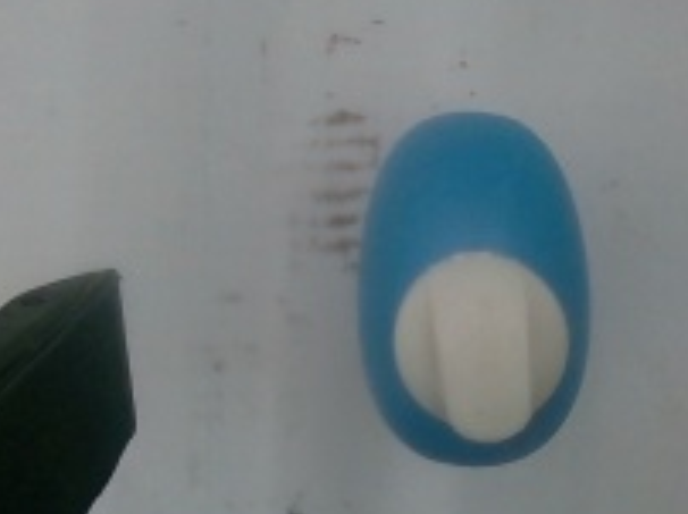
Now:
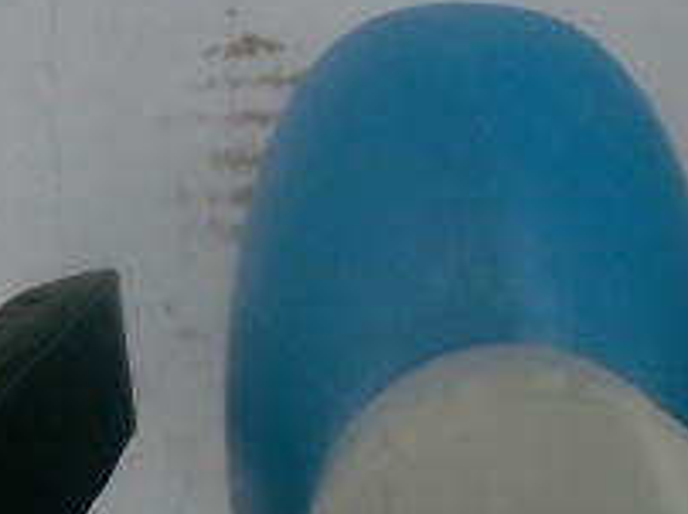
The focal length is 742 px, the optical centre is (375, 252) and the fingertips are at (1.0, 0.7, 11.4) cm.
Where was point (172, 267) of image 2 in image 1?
[284, 270]
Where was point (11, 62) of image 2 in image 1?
[179, 129]
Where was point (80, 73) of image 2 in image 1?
[225, 136]
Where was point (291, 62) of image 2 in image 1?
[370, 129]
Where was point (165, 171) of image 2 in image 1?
[280, 204]
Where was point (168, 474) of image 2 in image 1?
[276, 422]
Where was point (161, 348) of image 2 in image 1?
[275, 329]
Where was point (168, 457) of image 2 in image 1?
[276, 409]
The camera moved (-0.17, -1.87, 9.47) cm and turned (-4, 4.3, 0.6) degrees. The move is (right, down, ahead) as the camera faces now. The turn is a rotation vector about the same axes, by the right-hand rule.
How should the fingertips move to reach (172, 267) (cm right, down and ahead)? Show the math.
Match in image 1: (284, 270)
Lens distortion: small
Without the rotation = (284, 270) rotated by (4, -4.3, -0.6) degrees = (227, 219)
Parallax in x = 227 - 172 = 55 px
Pixels from centre = 227 - 375 = -148 px
Depth = (focal length * move right - pixels from centre * move ahead) / parallax = (742 * (-0.17) - (-148) * 9.47) / 55 = (-126.14 - (-1401.56)) / 55 = 1275.42 / 55 = 23.2 cm
Right of the camera = (x - centre x) * depth / focal length = (172 - 375) * 23.2 / 742 = -6.3 cm
Down from the camera = (y - centre y) * depth / focal length = (267 - 252) * 23.2 / 742 = 0.5 cm
From the fingertips = (right, down, depth) - fingertips = (-6.3, 0.5, 23.2) - (1.0, 0.7, 11.4) = (-7.3, -0.2, 11.8) cm
Between the fingers? no
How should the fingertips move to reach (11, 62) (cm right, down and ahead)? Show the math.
Match in image 1: (179, 129)
Lens distortion: small
Without the rotation = (179, 129) rotated by (4, -4.3, -0.6) degrees = (113, 74)
Parallax in x = 113 - 11 = 102 px
Pixels from centre = 113 - 375 = -262 px
Depth = (focal length * move right - pixels from centre * move ahead) / parallax = (742 * (-0.17) - (-262) * 9.47) / 102 = (-126.14 - (-2481.14)) / 102 = 2355 / 102 = 23.1 cm
Right of the camera = (x - centre x) * depth / focal length = (11 - 375) * 23.1 / 742 = -11.3 cm
Down from the camera = (y - centre y) * depth / focal length = (62 - 252) * 23.1 / 742 = -5.9 cm
From the fingertips = (right, down, depth) - fingertips = (-11.3, -5.9, 23.1) - (1.0, 0.7, 11.4) = (-12.3, -6.6, 11.7) cm
Between the fingers? no
